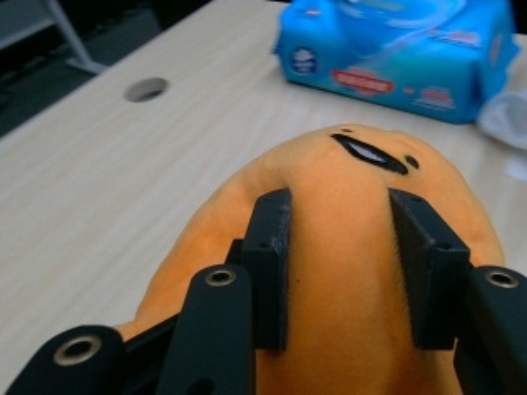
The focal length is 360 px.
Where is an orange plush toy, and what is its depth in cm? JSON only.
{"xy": [352, 353], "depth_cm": 8.5}
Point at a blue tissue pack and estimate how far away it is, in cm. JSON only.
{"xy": [414, 52], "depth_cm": 29.4}
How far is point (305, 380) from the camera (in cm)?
8.4
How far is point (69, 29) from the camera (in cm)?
169.5
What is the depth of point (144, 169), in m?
0.320
